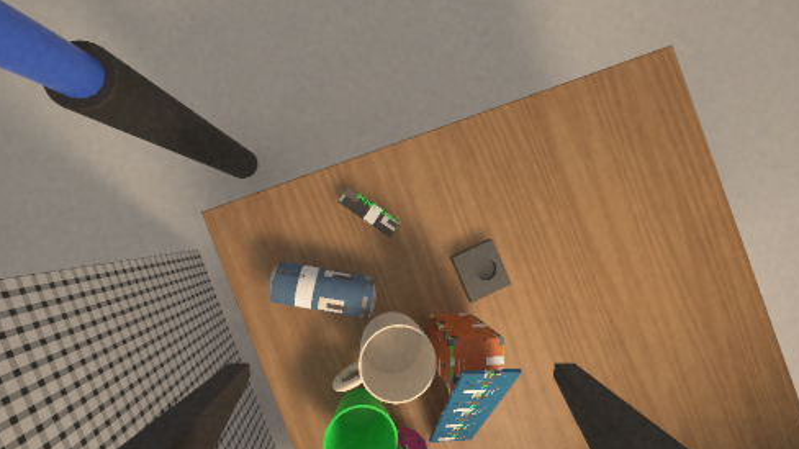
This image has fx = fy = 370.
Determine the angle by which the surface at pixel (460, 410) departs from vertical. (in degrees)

around 44°

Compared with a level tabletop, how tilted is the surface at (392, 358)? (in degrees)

around 0°

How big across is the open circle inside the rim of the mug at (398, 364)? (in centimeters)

around 8.9 cm

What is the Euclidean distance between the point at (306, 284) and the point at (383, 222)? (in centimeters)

around 13.0 cm

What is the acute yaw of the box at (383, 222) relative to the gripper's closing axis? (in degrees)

around 34°

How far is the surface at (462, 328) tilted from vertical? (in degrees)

around 0°

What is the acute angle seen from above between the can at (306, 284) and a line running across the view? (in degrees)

around 11°

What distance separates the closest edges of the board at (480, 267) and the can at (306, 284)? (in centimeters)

around 10.9 cm

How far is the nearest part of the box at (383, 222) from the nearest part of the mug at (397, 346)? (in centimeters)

around 10.5 cm

